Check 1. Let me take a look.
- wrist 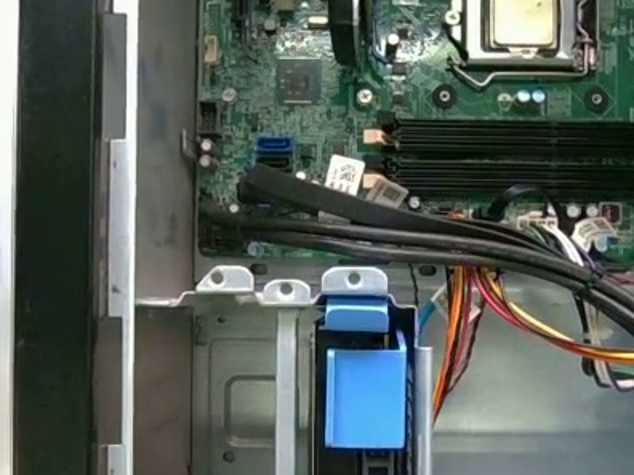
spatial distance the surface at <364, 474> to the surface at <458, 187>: 171 millimeters.
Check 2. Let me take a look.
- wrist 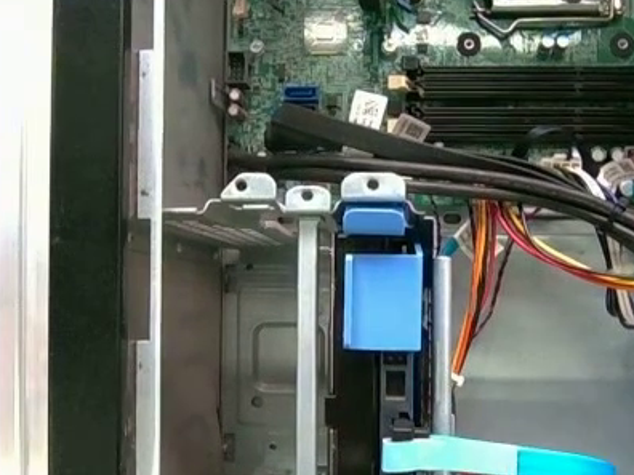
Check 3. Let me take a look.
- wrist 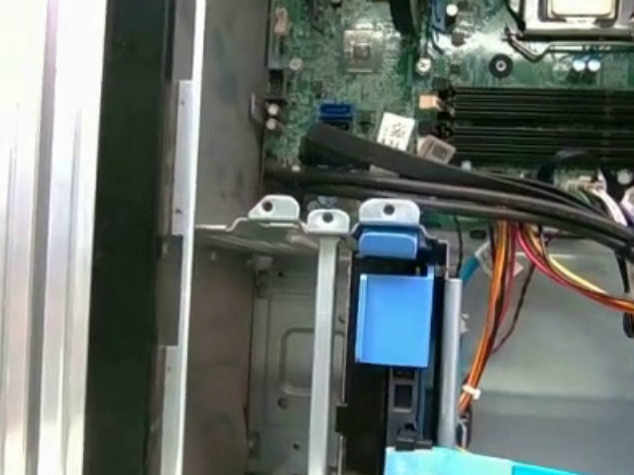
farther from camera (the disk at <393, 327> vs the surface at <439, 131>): The surface at <439, 131>.
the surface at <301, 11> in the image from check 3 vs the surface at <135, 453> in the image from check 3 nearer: The surface at <135, 453> in the image from check 3.
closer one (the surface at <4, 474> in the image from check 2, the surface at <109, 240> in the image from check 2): The surface at <109, 240> in the image from check 2.
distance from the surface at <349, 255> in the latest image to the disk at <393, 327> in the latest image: 28 millimeters.
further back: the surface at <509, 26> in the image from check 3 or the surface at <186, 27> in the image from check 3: The surface at <509, 26> in the image from check 3.
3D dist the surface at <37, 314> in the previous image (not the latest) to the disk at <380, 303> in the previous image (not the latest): 245 millimeters.
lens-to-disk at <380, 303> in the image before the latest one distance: 170 millimeters.
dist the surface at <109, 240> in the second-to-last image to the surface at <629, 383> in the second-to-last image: 269 millimeters.
